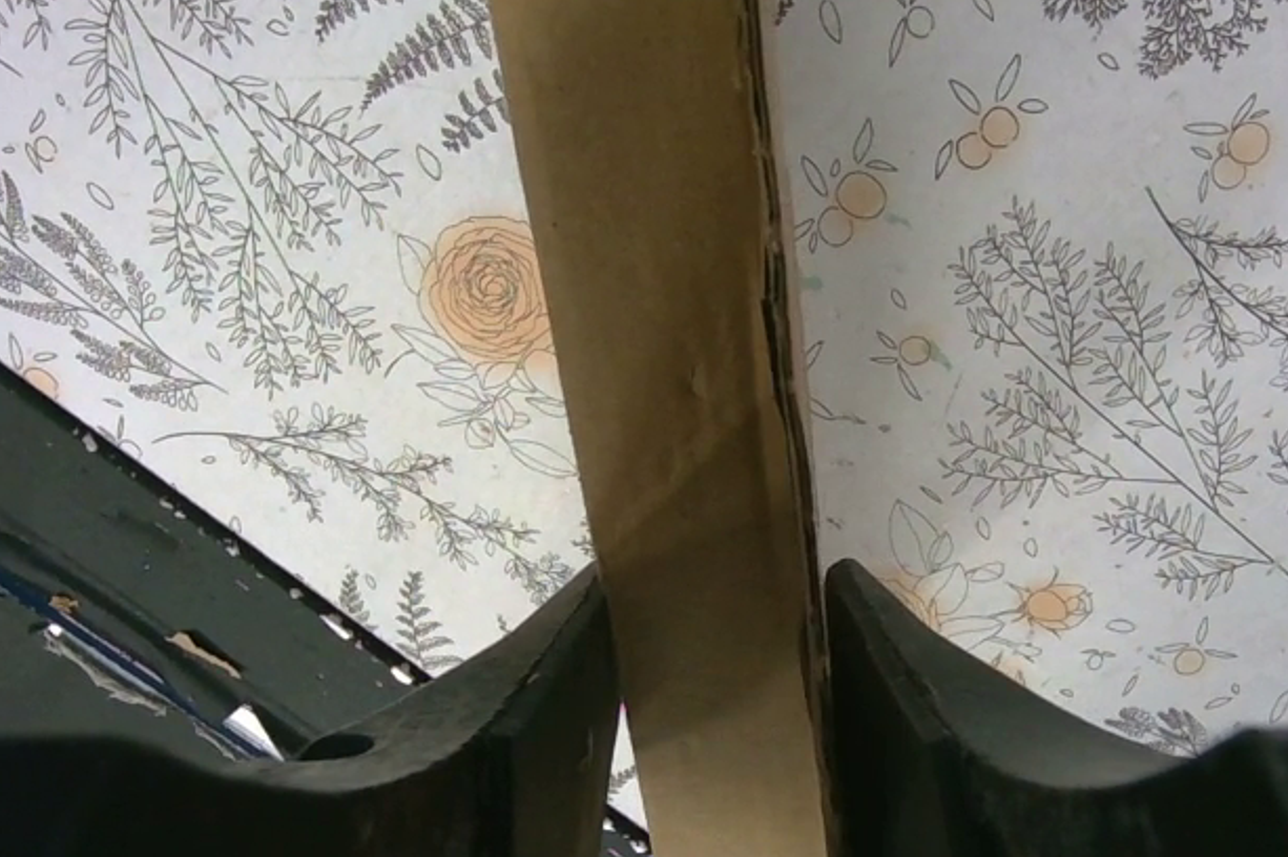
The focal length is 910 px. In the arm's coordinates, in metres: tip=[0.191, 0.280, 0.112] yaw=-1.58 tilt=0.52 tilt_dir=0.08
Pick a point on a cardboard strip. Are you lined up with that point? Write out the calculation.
Cardboard strip: pixel (625, 24)
Going straight down, the gripper lands at: (724, 577)
Offset right in the picture ≈ -0.008 m
Offset up in the picture ≈ 0.080 m
Picture right, in the arm's axes = (cos(yaw), sin(yaw)) = (cos(-1.58), sin(-1.58)) = (-0.009, -1.000)
Picture up, in the arm's axes = (-sin(yaw), cos(yaw)) = (1.000, -0.009)
Move = offset right · picture right + offset up · picture up = -0.008 · (-0.009, -1.000) + 0.080 · (1.000, -0.009) = (0.080, 0.007) m
Goal = tip + move = (0.191, 0.280) + (0.080, 0.007) = (0.271, 0.287) m
Length of the move = √(0.080² + 0.007²) = 0.080 m
Lined up (within 0.02 m)? 0.080 ≥ 0.02, so no
